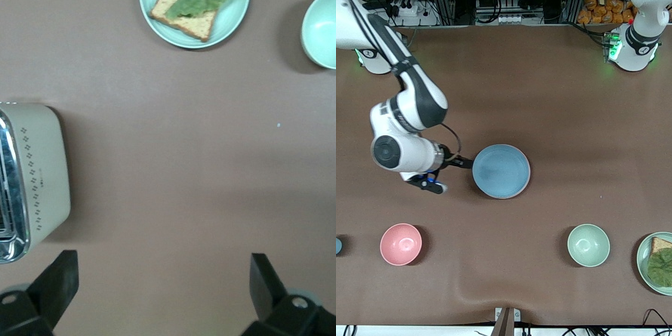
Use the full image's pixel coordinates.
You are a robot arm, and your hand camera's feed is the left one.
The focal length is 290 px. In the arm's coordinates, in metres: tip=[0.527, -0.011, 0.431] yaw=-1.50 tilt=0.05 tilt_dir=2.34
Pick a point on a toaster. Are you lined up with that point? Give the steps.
Toaster: at (3, 177)
Spot straight below the gripper: (185, 163)
Error right in the image ≈ -0.263 m
Error up in the image ≈ 0.008 m (measured parallel to the ground, though from here the point appears below the landing spot)
Image right, in the arm's axes = (cos(yaw), sin(yaw)) = (cos(-1.50), sin(-1.50)) = (0.071, -0.997)
Image up, in the arm's axes = (-sin(yaw), cos(yaw)) = (0.997, 0.071)
Move = error right * image right + error up * image up = -0.263 * (0.071, -0.997) + 0.008 * (0.997, 0.071) = (-0.011, 0.263) m
New position = tip + move = (0.527, -0.011) + (-0.011, 0.263) = (0.516, 0.252) m
Distance to move = sqrt((-0.011)^2 + 0.263^2) = 0.263 m
Lined up (within 0.02 m)? 0.263 >= 0.02, so no
